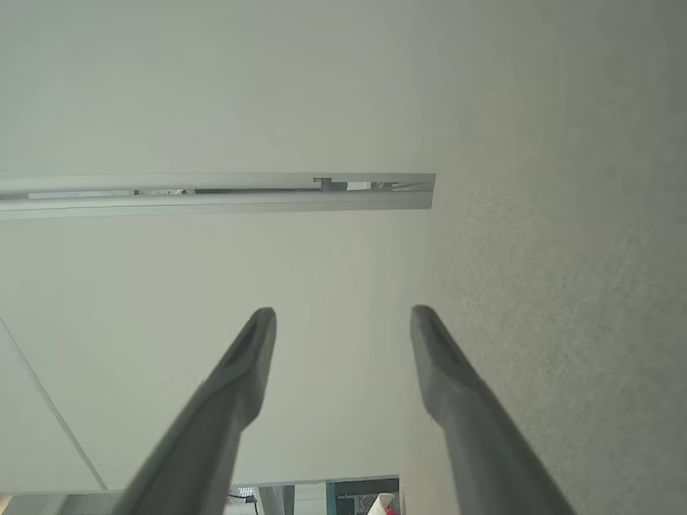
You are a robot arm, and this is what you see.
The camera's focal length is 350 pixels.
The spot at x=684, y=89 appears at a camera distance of 10.3 centimetres.
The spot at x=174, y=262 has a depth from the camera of 75.0 centimetres.
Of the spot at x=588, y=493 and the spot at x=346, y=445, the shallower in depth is the spot at x=588, y=493.
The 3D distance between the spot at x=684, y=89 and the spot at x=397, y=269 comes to 70.5 centimetres.
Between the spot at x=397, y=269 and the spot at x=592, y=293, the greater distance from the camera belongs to the spot at x=397, y=269.
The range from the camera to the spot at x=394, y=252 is 78.6 centimetres.
